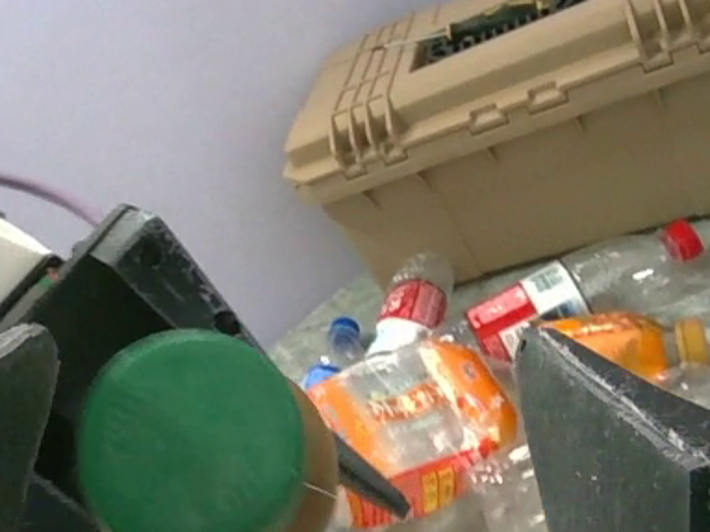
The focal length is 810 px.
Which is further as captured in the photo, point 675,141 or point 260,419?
point 675,141

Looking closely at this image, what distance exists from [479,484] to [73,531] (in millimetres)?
371

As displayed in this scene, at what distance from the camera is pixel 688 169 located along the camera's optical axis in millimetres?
676

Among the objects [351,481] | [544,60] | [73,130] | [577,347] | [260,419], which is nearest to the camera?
[577,347]

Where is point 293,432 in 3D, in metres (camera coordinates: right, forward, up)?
(-0.012, 0.154, -0.032)

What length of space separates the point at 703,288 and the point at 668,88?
0.527 feet

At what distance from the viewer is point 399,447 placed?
22.24 inches

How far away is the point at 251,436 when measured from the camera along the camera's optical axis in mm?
152

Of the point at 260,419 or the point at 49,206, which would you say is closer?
the point at 260,419

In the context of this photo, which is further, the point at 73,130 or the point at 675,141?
the point at 73,130

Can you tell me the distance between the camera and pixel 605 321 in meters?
0.584

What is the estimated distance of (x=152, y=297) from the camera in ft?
0.779

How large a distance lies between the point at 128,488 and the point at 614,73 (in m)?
0.550

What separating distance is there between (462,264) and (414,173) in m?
0.127

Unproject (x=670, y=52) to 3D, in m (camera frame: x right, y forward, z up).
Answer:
(0.229, 0.592, 0.155)

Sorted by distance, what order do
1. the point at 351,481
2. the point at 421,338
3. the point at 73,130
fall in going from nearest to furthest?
1. the point at 351,481
2. the point at 421,338
3. the point at 73,130

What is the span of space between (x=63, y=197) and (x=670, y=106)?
0.546 meters

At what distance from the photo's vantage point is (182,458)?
0.150 metres

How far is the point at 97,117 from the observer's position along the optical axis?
777 mm

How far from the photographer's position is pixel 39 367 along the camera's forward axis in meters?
0.141

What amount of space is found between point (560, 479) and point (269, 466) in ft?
0.177

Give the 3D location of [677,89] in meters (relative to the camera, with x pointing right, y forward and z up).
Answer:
(0.247, 0.625, 0.135)

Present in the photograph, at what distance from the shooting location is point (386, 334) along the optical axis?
27.31 inches
